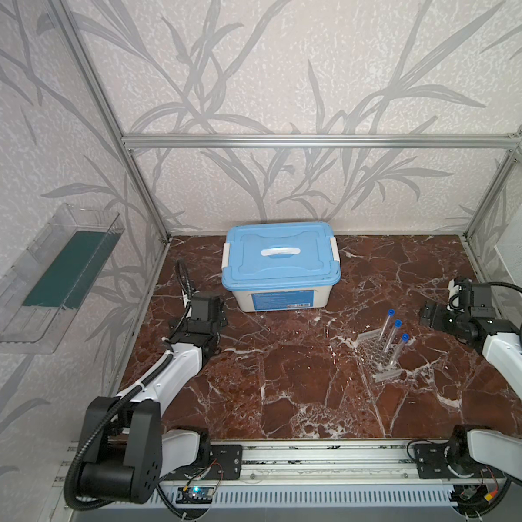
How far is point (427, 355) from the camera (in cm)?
93.0
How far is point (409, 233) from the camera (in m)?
1.253
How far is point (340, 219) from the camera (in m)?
1.239
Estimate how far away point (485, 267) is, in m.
1.199
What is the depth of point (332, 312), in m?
1.023
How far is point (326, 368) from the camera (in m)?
0.903
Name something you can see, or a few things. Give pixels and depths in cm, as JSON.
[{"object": "clear acrylic test tube rack", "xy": [385, 366], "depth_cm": 90.1}]
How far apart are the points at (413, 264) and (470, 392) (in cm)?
45.3
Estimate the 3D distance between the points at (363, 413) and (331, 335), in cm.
23.2
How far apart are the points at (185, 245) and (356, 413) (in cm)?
83.2
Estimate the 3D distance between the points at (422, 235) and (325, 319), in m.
0.543
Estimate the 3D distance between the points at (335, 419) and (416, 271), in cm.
57.1
